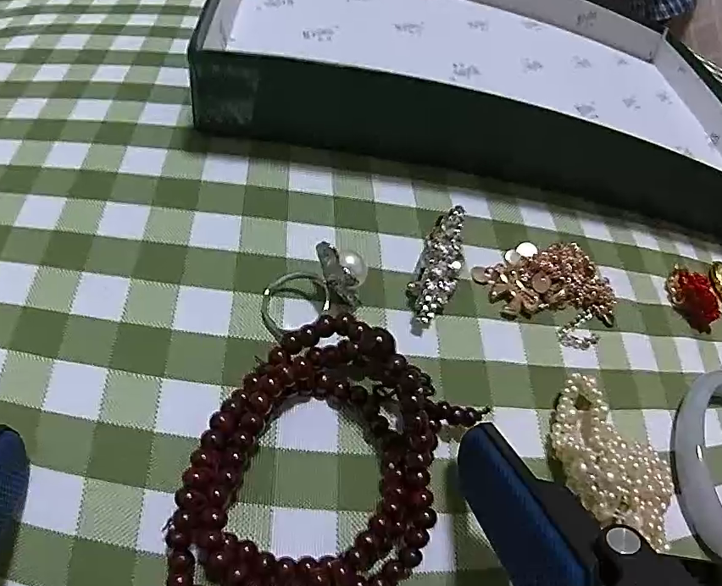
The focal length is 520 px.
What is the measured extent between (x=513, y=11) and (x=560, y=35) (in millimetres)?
38

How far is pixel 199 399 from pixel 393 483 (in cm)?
5.1

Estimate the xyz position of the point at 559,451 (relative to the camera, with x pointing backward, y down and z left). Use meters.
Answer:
(-0.129, 0.042, -0.055)

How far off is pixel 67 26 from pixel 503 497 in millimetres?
275

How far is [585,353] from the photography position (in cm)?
15.8

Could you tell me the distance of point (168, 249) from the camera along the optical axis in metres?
0.144

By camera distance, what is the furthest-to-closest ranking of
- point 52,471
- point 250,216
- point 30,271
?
point 250,216, point 30,271, point 52,471

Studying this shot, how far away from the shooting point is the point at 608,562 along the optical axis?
0.232ft

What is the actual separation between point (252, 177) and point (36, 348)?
3.52 inches

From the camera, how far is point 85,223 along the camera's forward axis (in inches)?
5.58

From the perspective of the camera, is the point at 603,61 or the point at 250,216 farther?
the point at 603,61

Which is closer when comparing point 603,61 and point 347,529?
point 347,529

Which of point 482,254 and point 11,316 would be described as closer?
point 11,316

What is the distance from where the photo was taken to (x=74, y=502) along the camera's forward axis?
0.316 ft

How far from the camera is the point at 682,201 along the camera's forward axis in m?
0.205

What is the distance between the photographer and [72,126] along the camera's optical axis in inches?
6.56

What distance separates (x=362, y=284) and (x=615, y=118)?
21.0 centimetres

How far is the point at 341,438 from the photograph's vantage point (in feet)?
0.404

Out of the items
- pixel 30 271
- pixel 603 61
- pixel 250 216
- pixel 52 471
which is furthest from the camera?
pixel 603 61

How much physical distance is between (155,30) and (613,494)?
265mm

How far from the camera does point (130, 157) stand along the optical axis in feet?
0.534

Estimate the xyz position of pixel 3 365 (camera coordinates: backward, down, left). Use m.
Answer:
(-0.109, 0.019, 0.089)

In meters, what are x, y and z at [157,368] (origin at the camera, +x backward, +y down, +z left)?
(-0.121, 0.019, 0.050)
